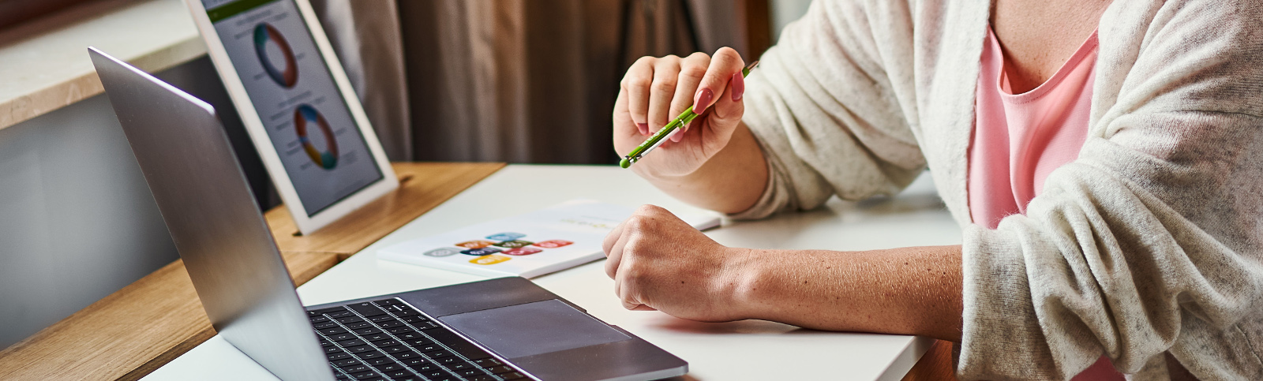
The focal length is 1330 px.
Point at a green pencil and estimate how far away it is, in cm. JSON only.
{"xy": [668, 130], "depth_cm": 89.6}
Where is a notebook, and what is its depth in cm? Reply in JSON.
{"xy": [527, 240], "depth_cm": 99.4}
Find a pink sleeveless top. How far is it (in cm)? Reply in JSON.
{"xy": [1025, 132], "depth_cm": 90.5}
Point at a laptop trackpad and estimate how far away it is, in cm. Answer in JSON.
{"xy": [532, 330], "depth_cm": 78.6}
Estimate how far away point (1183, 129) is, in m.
0.754
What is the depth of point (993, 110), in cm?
93.5
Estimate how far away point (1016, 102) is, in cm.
90.6
